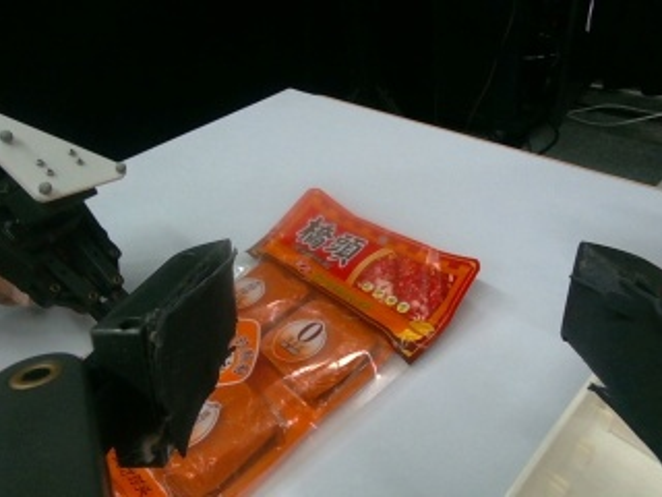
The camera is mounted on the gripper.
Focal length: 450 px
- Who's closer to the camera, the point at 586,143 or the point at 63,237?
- the point at 63,237
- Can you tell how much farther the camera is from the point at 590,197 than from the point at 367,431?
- about 13.3 centimeters
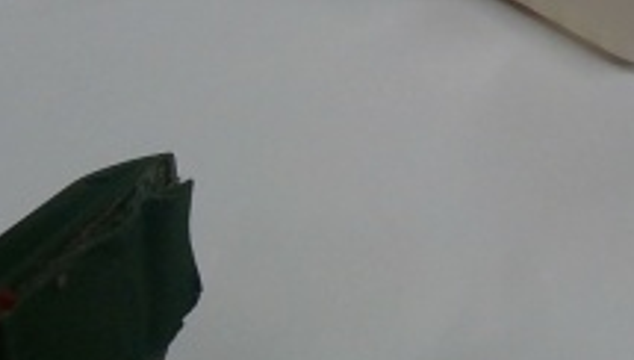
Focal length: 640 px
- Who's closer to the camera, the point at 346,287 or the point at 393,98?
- the point at 346,287
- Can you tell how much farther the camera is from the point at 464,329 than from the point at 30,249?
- about 14.4 centimeters
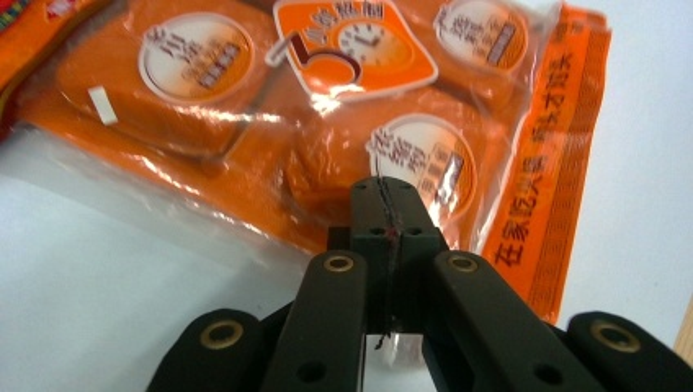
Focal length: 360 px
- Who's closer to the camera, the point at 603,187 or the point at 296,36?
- the point at 296,36
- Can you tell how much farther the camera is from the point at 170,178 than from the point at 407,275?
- about 2.0 centimeters
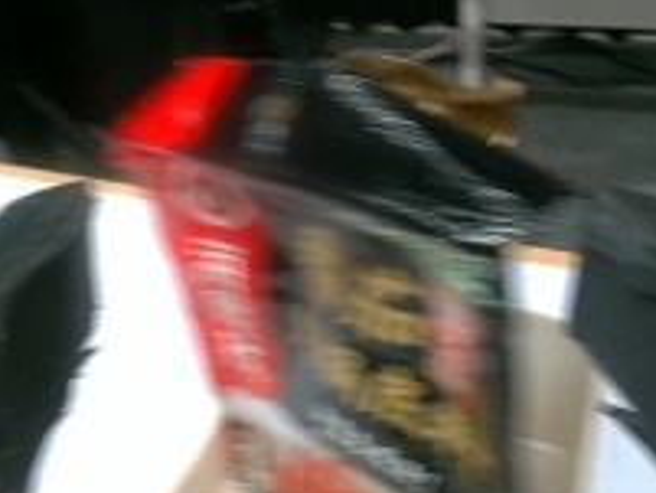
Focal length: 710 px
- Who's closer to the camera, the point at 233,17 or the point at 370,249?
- the point at 370,249
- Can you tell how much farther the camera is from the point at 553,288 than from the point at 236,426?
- about 13.7 centimeters
